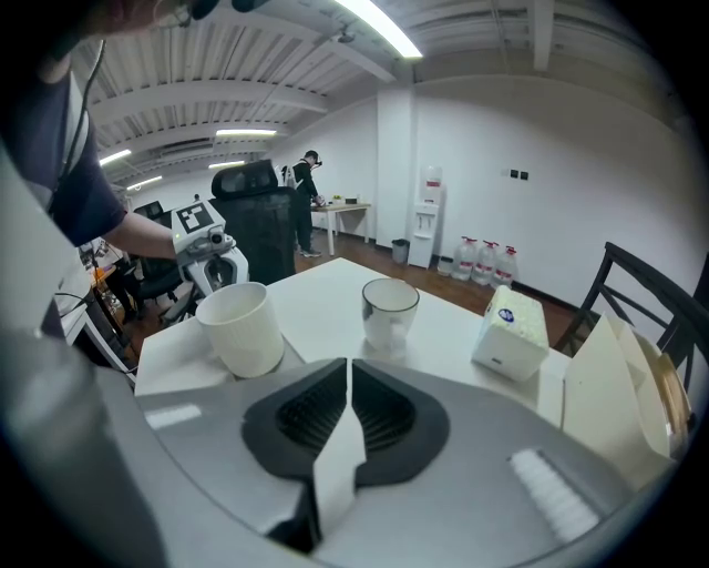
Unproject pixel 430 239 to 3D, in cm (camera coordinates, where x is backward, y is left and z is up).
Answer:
(-181.3, -89.7, 45.6)

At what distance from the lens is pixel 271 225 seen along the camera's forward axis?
2.270 feet

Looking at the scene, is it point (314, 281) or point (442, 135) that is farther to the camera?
point (442, 135)

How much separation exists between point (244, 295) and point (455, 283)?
1.950 metres

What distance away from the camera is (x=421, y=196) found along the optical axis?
1.695 metres

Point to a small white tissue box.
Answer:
(512,326)

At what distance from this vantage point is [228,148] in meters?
3.229

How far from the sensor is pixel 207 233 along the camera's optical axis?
215 millimetres

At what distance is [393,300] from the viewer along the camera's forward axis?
0.777 ft

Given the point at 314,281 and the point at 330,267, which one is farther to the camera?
the point at 330,267

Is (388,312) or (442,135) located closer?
(388,312)

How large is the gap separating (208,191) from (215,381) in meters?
5.798

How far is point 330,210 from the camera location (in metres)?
2.170

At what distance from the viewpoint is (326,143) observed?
2.573 m

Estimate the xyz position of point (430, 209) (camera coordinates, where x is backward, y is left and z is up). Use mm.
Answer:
(-1671, -852, 762)

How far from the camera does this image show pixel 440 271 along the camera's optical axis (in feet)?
6.035

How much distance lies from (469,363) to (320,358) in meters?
0.219

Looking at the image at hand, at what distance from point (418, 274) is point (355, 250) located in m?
1.121
